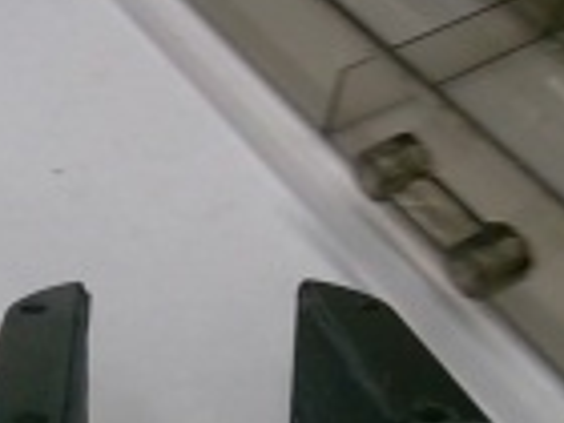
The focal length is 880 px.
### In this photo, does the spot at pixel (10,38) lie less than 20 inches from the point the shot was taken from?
yes

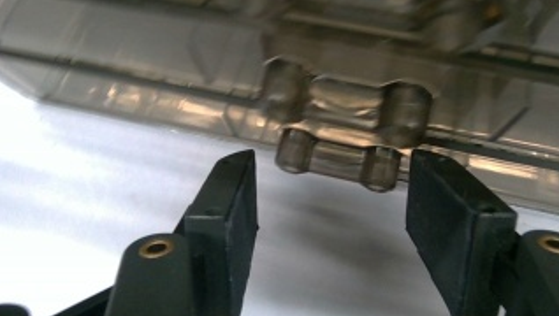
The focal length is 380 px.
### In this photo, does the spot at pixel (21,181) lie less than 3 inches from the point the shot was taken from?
no

